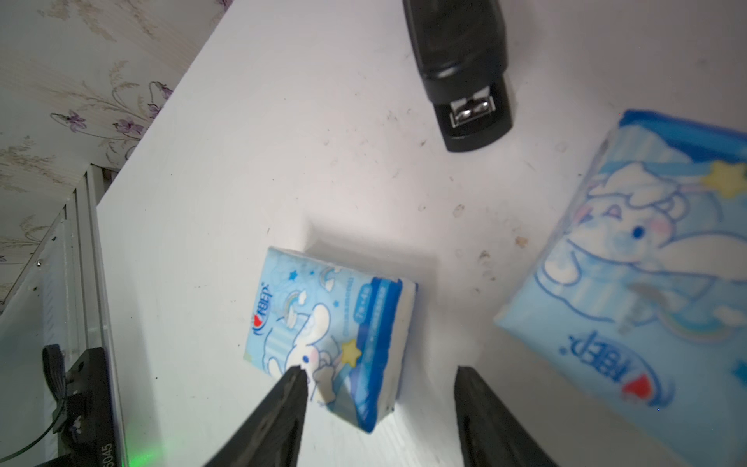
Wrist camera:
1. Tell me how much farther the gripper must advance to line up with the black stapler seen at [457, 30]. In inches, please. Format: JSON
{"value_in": 1.4}
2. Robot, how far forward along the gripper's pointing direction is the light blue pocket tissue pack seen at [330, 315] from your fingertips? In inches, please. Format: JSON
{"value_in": 0.6}
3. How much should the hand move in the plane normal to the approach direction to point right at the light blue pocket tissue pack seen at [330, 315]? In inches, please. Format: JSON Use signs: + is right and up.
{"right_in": -0.7, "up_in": 0.6}
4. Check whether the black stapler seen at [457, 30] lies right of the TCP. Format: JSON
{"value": true}
